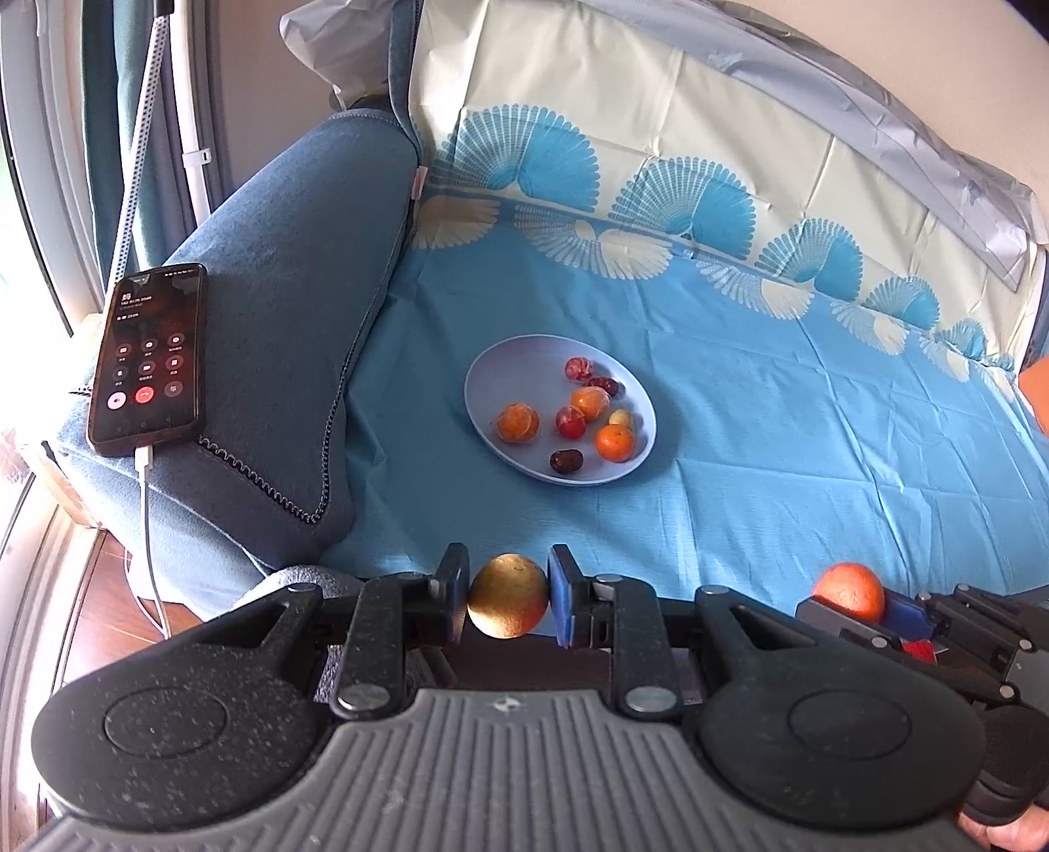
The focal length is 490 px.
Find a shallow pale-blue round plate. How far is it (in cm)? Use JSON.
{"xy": [518, 367], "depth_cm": 52.9}
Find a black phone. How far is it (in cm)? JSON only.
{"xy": [147, 394], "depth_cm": 23.1}
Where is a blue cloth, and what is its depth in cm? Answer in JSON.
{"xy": [806, 447], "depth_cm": 54.9}
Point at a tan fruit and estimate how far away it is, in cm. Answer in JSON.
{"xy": [508, 599], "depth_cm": 13.2}
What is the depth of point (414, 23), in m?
0.531
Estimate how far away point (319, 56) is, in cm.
54.2
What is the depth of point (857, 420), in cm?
60.6
